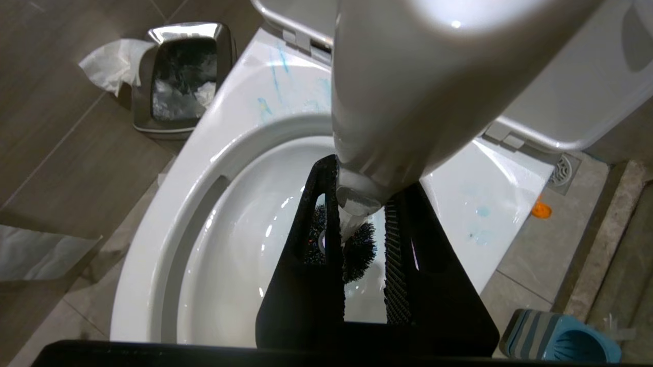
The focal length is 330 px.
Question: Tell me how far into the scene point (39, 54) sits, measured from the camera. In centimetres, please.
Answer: 49.9 cm

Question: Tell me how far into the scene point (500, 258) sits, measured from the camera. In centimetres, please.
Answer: 35.0 cm

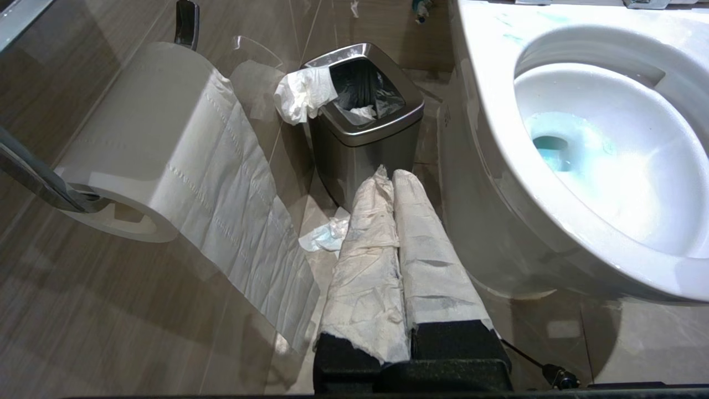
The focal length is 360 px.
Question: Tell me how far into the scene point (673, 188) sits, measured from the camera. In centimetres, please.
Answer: 51.2 cm

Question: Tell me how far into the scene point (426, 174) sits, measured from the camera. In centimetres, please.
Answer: 92.7 cm

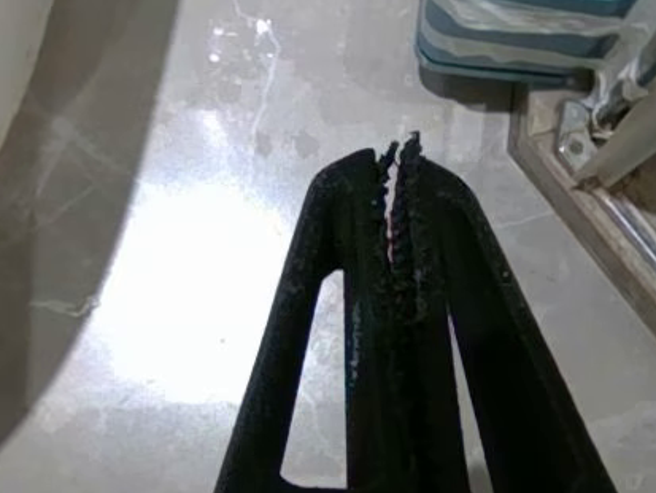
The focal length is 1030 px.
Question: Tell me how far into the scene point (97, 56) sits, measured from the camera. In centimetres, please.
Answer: 67.1 cm

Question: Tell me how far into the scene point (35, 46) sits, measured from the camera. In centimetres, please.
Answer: 66.1 cm

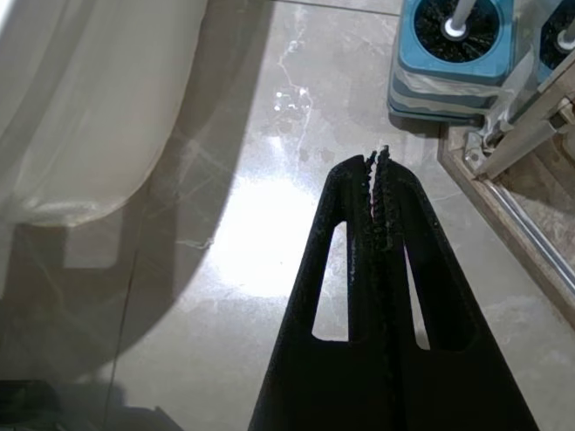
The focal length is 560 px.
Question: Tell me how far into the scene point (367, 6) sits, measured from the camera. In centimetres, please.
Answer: 69.1 cm

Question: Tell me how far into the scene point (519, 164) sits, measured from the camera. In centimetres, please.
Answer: 60.1 cm

